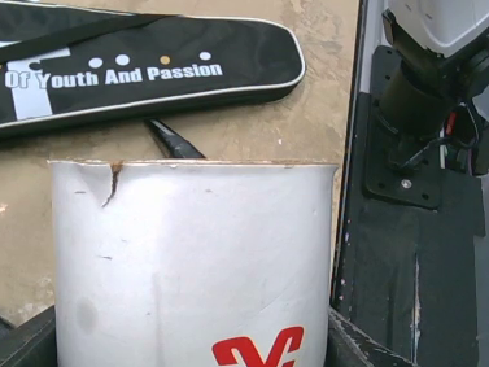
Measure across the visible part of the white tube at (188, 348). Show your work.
Actual span ≈ 5.5 cm
Endpoints: (59, 348), (324, 348)
Span in pixels = 324 - 59 = 265 px
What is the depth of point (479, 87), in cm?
39.6
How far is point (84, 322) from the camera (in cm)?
9.4
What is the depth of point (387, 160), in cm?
46.1
